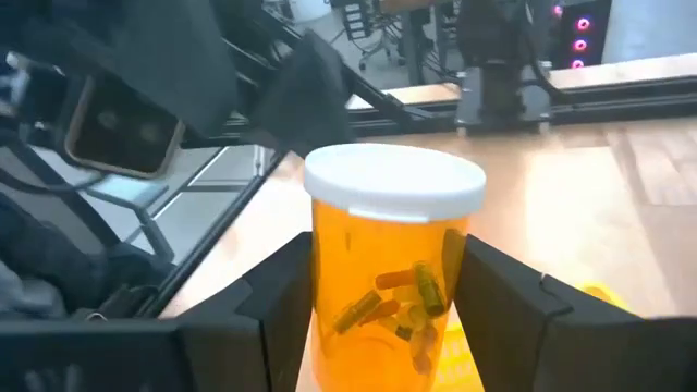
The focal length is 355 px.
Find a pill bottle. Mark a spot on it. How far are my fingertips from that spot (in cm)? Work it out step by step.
Where the fingertips would meet: pixel (381, 255), depth ~ 10.9 cm
Pill bottle: pixel (393, 256), depth ~ 8.0 cm
Ahead = object depth - fingertip depth = 8.0 - 10.9 = -2.9 cm
Right of the fingertips ~ 0.0 cm
Down from the fingertips ~ -0.5 cm
Total distance = sqrt(ahead**2 + right**2 + down**2) = sqrt((-2.9)**2 + 0.0**2 + (-0.5)**2) = 2.9 cm
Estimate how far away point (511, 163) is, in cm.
44.8
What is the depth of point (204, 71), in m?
0.091
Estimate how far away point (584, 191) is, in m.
0.380
